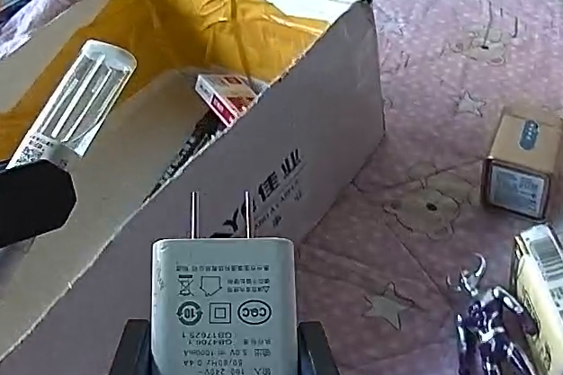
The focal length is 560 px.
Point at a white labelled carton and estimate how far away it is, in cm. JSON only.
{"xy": [555, 317], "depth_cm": 21.8}
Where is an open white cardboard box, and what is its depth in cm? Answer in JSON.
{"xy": [312, 122], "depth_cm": 30.2}
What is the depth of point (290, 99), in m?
0.280
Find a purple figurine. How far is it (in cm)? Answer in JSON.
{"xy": [496, 356], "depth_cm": 24.9}
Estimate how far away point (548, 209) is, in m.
0.313
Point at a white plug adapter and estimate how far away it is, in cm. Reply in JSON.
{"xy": [224, 334], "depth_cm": 10.9}
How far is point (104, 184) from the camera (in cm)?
44.2
